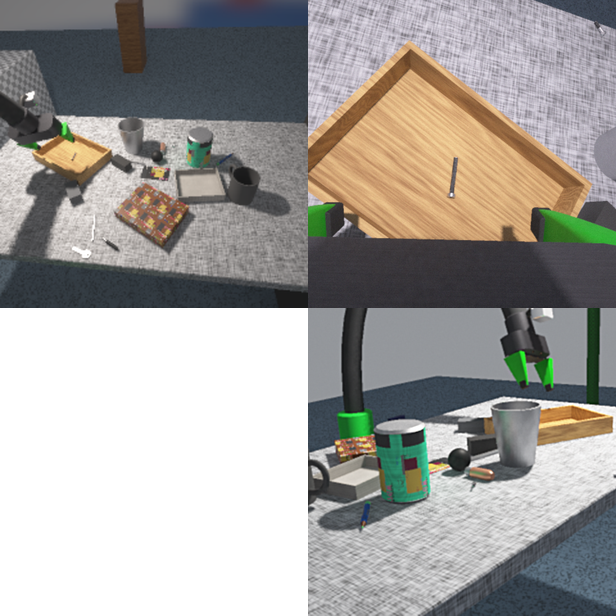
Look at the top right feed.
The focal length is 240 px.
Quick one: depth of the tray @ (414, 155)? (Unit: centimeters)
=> 22.3 cm
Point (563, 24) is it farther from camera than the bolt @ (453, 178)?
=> yes
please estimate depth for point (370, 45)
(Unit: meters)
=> 0.241 m
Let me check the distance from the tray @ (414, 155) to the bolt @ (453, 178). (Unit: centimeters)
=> 4.3 cm
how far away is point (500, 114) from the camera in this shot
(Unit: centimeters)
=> 22.0 cm
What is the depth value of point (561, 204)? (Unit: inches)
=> 9.3 in
